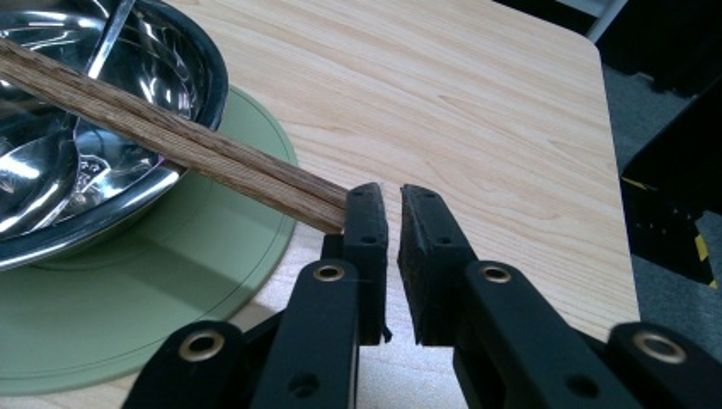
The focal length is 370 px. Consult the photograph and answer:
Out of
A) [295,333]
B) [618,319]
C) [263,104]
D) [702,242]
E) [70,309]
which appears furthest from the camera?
[702,242]

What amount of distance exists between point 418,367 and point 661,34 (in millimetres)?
2164

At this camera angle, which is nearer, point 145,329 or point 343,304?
point 343,304

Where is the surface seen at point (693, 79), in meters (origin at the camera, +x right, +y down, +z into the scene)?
(1.570, -0.593, 1.725)

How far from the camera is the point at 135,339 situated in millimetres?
122

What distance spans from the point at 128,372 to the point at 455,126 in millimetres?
198

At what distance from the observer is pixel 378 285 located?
0.263 feet

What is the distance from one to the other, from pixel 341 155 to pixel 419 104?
0.07 metres

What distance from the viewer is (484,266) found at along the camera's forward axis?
7.4 centimetres

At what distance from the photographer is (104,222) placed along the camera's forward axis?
0.09m

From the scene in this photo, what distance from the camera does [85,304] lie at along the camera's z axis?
0.12 metres

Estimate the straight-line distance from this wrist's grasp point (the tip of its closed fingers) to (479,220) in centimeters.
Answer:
9.0

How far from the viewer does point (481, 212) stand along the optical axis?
19.0 cm

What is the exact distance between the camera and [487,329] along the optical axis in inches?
2.40

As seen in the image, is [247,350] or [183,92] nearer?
[247,350]

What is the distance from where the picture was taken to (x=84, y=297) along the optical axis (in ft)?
0.41

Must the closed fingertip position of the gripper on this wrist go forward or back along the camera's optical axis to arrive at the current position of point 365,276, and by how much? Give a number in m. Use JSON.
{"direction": "back", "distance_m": 0.033}

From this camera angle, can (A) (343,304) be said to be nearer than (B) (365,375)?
Yes

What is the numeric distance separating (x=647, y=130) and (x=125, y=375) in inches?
78.50

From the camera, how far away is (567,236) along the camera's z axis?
7.58 inches

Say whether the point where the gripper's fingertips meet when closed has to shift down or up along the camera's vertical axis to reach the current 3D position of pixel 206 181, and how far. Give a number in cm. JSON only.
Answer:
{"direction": "up", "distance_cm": 1.9}

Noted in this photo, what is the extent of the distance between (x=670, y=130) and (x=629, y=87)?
0.83 metres

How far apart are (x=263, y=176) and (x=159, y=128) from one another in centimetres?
3.4

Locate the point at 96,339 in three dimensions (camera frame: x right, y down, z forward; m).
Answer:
(-0.086, 0.044, 0.119)

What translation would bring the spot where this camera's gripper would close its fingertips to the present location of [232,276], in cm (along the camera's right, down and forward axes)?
(-5.7, 1.9, 2.8)

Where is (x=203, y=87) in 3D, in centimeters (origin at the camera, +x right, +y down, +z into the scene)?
(-5.7, -4.3, 13.5)

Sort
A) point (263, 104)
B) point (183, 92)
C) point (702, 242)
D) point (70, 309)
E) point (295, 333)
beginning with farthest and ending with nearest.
point (702, 242), point (263, 104), point (183, 92), point (70, 309), point (295, 333)
